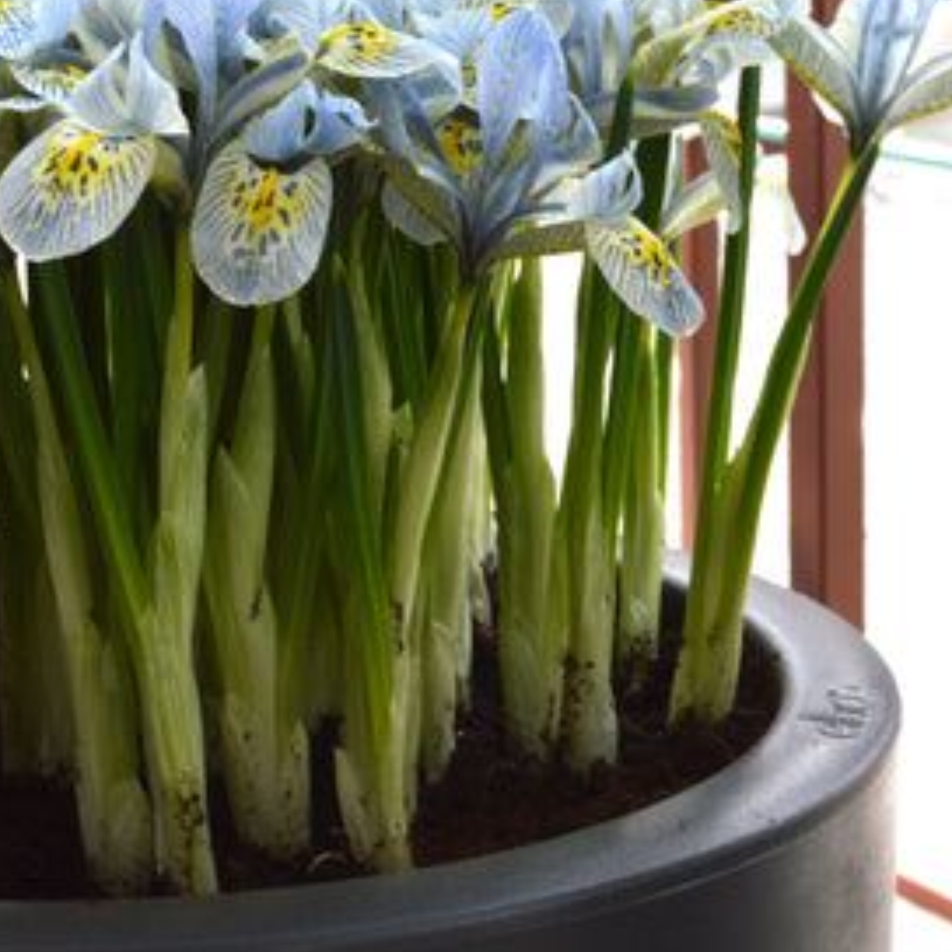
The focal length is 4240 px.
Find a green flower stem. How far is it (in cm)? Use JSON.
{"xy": [176, 603], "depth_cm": 76.4}
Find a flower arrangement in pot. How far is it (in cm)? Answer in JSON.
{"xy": [117, 302], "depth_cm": 77.5}
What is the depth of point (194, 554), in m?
0.77
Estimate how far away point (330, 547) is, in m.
0.79
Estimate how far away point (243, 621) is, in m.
0.78
